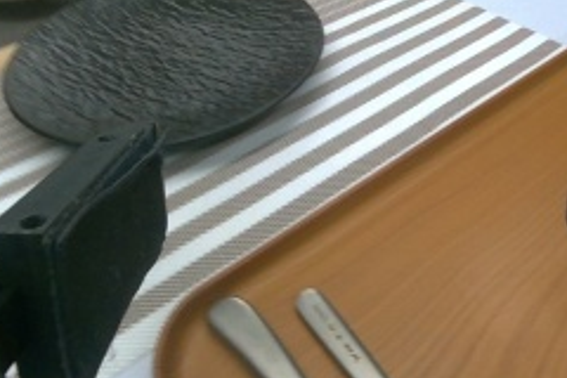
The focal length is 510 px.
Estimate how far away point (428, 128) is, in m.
0.30
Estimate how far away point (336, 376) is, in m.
0.19
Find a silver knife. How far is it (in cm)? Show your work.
Location: (235, 320)
Edges: (250, 363), (278, 338)
Apparent span = sqrt((278 - 250)^2 + (363 - 338)^2) = 38 px
True span: about 1.4 cm
Depth = focal length * true span / apparent span = 510 * 1.4 / 38 = 18.8 cm
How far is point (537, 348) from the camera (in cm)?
19.8
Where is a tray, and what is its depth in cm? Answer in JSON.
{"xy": [438, 253], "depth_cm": 23.3}
